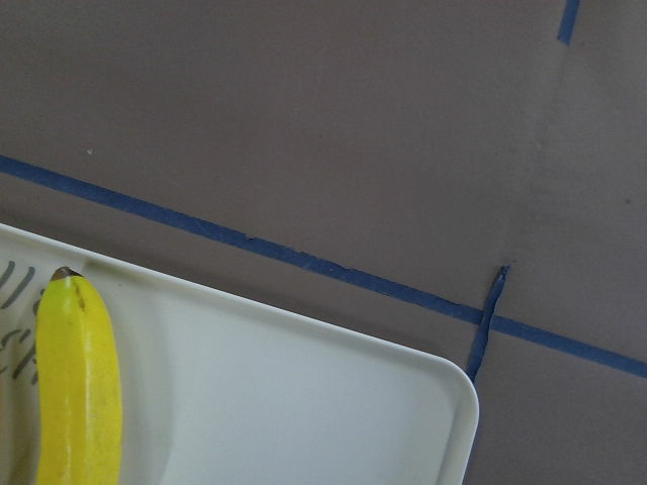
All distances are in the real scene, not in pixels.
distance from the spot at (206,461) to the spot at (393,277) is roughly 6.3 inches
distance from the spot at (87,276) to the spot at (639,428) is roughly 14.7 inches
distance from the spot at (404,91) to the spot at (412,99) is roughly 0.3 inches
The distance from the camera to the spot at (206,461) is 11.1 inches.
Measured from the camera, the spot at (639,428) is 12.5 inches away.
